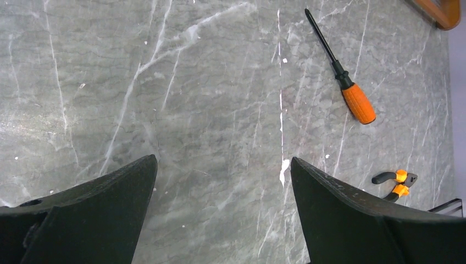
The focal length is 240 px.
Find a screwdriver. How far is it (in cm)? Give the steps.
Location: (358, 103)
Edges: (309, 22), (369, 122)
Apparent size = sqrt((369 - 309)**2 + (122 - 22)**2) = 117 px
True size ~ 16.8 cm
Distance = focal length * true size / apparent size = 240 * 16.8 / 117 = 34.5 cm
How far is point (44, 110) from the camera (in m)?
0.164
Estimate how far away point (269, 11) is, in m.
0.280
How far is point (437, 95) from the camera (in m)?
0.556
